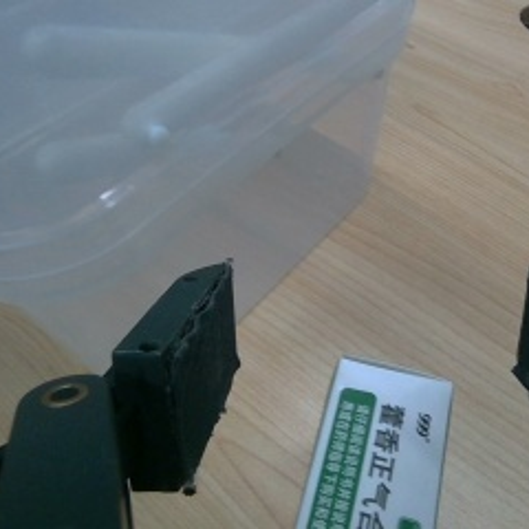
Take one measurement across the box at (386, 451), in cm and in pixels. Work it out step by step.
Physical span ~ 2.6 cm
Endpoints: (319, 442), (441, 459)
Apparent span = sqrt((441 - 319)**2 + (459 - 442)**2) = 123 px
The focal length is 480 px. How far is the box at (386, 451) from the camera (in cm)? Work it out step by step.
Depth = focal length * physical span / apparent span = 480 * 2.6 / 123 = 10.1 cm
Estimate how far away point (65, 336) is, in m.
0.162
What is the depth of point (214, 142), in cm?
13.1
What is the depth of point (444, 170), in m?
0.276
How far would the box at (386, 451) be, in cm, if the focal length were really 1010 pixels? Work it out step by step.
Depth = focal length * physical span / apparent span = 1010 * 2.6 / 123 = 21.3 cm
